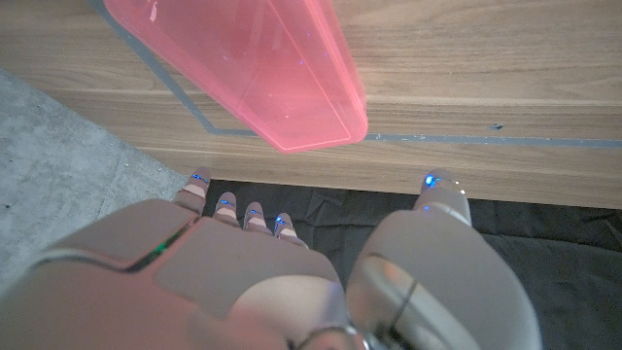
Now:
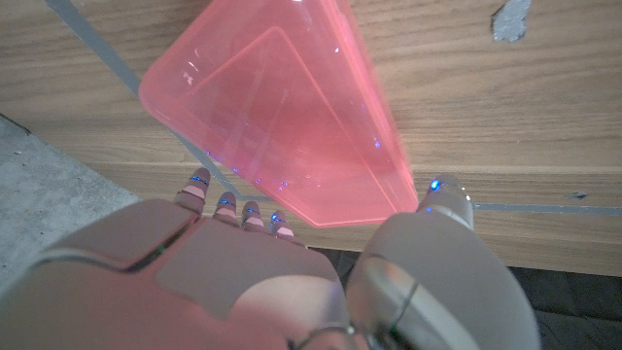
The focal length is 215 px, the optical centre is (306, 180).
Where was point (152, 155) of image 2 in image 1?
[118, 81]
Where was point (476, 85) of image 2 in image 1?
[415, 14]
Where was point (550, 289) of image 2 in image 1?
[480, 215]
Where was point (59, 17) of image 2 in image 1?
out of view
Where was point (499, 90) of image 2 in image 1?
[432, 21]
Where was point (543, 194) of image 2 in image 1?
[472, 126]
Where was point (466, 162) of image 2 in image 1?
[412, 93]
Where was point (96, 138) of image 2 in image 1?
[53, 59]
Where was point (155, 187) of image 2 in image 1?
[125, 119]
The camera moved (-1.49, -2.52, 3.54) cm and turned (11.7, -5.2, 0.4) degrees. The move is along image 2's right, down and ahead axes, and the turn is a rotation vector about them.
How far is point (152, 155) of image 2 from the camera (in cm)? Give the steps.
Same point in image 1: (118, 81)
Lens distortion: small, but non-square pixels can throw off triangulation
Depth by eye ~ 28.0 cm
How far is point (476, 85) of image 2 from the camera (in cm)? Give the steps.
Same point in image 1: (415, 14)
Lens distortion: small, but non-square pixels can throw off triangulation
Depth by eye ~ 14.5 cm
